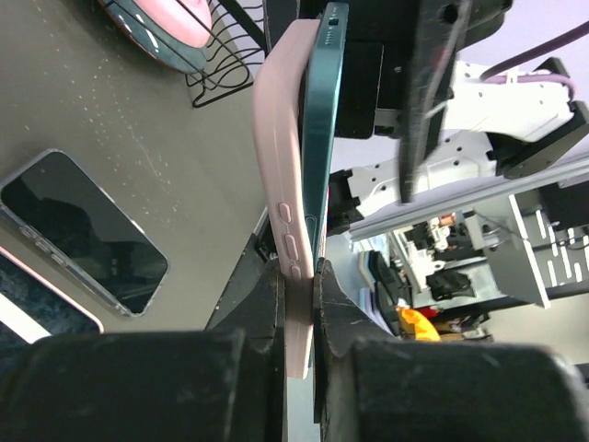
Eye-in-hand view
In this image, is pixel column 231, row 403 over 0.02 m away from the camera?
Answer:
Yes
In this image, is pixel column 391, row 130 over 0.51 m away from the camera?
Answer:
No
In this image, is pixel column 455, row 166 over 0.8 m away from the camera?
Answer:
No
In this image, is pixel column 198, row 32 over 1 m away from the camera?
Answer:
No
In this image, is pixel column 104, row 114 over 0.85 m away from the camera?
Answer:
No
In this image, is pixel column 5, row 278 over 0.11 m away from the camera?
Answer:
Yes
